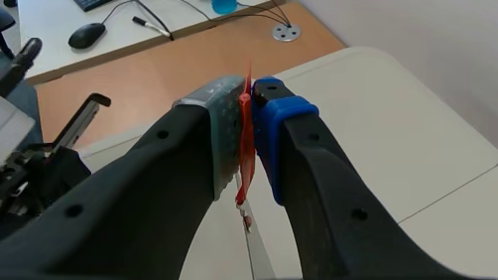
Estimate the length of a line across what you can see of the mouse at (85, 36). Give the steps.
Real span ≈ 9.2 cm
Opposite edges: (71, 46), (102, 25)
Span in the image = √((102 - 71)² + (46 - 25)²) = 37 px
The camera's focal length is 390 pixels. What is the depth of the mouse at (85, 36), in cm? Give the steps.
Distance from the camera = focal length · real span / span in the image = 390 · 9.2 / 37 = 97.0 cm
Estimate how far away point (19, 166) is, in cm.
20.7
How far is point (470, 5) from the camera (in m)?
0.602
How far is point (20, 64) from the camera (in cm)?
18.7
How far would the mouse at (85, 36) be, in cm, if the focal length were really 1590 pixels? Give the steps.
Distance from the camera = focal length · real span / span in the image = 1590 · 9.2 / 37 = 395.4 cm
